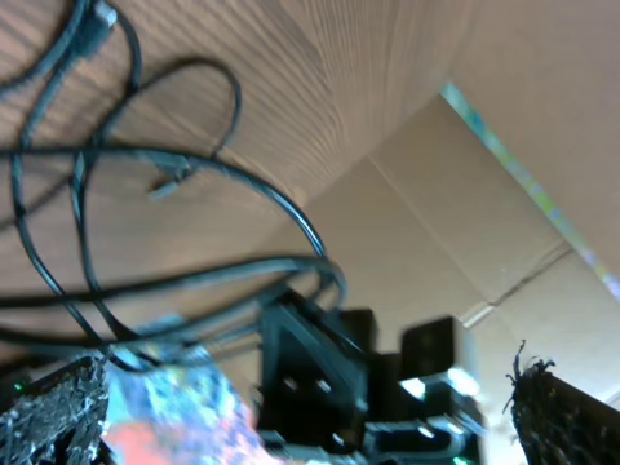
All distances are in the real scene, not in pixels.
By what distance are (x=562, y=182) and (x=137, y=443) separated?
1138 mm

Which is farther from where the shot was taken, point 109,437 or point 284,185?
point 109,437

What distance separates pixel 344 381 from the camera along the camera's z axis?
0.242 meters

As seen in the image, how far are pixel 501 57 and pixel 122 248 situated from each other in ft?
1.993

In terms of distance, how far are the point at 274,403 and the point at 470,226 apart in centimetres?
77.9

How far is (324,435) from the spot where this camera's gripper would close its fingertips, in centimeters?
18.1

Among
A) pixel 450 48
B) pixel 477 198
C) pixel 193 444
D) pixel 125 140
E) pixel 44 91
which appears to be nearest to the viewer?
pixel 44 91

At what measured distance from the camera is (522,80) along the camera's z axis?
0.640m

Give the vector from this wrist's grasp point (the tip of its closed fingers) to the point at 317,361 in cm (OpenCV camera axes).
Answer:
(0.4, 4.0, 14.6)

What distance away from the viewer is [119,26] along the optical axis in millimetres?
206

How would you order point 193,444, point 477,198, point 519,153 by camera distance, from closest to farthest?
point 519,153
point 477,198
point 193,444

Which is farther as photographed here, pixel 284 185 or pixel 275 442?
pixel 284 185

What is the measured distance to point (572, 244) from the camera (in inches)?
35.59

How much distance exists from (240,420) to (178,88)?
0.938 meters

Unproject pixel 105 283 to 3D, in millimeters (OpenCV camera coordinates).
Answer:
(-243, 61, 500)

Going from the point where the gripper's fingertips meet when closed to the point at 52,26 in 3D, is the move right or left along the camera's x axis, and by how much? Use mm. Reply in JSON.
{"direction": "left", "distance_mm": 112}

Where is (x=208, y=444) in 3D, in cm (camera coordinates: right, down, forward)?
(-25.1, 52.6, 103.6)

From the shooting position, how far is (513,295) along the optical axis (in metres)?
0.919

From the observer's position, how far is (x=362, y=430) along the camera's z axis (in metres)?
0.253

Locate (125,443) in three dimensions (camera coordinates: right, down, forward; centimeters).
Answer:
(-46.9, 53.8, 106.6)

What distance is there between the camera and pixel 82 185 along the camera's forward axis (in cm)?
29.8

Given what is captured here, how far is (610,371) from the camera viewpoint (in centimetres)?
89.0

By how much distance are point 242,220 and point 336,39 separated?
14.80 inches

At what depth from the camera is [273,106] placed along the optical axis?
404 millimetres

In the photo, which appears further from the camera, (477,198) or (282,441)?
(477,198)

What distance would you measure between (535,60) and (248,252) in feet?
2.192

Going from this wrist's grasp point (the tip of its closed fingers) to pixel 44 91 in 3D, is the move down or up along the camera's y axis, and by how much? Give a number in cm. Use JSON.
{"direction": "up", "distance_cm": 10.4}
